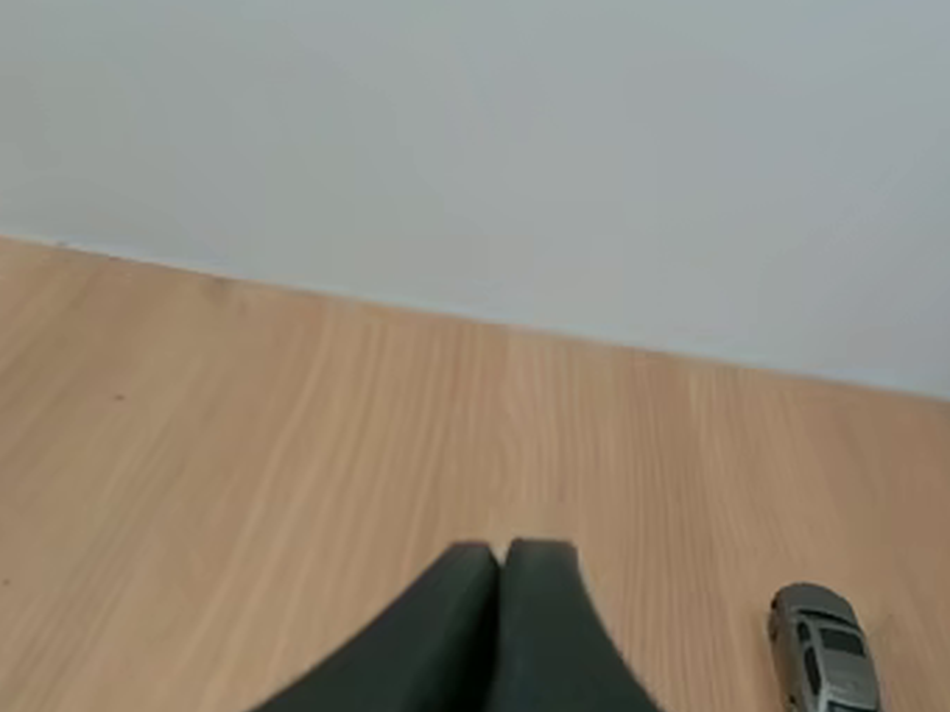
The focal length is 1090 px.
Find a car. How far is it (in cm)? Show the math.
Pixel: (831, 696)
Opposite edges: (780, 685), (874, 668)
Span in pixels = √((874 - 780)² + (685 - 668)²) = 96 px
Actual span ≈ 2.8 cm
Depth = focal length × actual span / span in pixels = 1090 × 2.8 / 96 = 31.8 cm
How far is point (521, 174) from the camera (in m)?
0.47
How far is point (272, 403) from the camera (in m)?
0.41
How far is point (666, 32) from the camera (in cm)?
44.5
